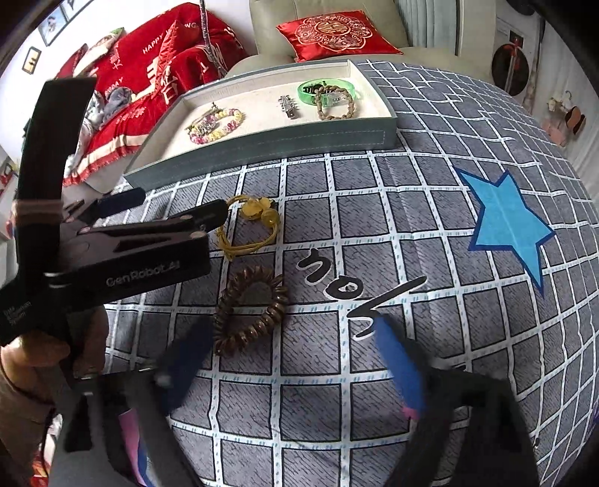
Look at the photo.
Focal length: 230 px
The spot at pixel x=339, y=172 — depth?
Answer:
18.0 centimeters
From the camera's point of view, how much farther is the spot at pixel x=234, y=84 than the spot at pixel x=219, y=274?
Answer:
13.1 centimeters
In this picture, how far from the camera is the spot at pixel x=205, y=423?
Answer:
10.9 centimeters
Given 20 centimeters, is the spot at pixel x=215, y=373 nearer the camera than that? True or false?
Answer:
true
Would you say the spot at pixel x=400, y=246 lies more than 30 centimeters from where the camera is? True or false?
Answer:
false
